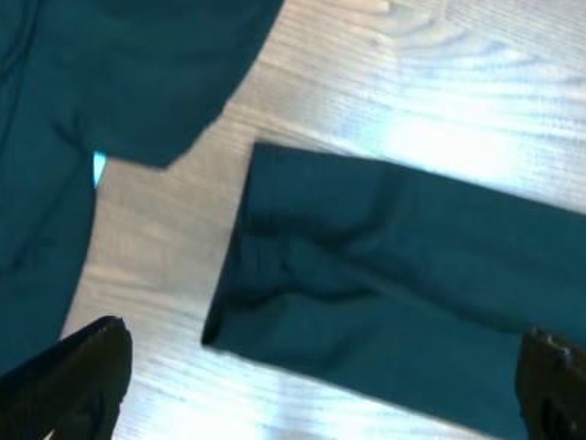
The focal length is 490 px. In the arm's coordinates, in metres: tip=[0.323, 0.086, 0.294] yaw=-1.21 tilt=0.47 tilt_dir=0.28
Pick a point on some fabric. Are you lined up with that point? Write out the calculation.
Fabric: at (396, 268)
Going straight down, the gripper lands at: (310, 219)
Gap right in the image ~ 0.072 m
Gap up in the image ~ -0.040 m
Image right, in the arm's axes = (cos(yaw), sin(yaw)) = (cos(-1.21), sin(-1.21)) = (0.353, -0.936)
Image up, in the arm's axes = (-sin(yaw), cos(yaw)) = (0.936, 0.353)
Move = gap right * image right + gap up * image up = 0.072 * (0.353, -0.936) + (-0.040) * (0.936, 0.353) = (-0.012, -0.082) m
New position = tip + move = (0.323, 0.086) + (-0.012, -0.082) = (0.311, 0.004) m
Length of the move = sqrt((-0.012)**2 + (-0.082)**2) = 0.083 m
Lined up (within 0.02 m)? 0.083 >= 0.02, so no
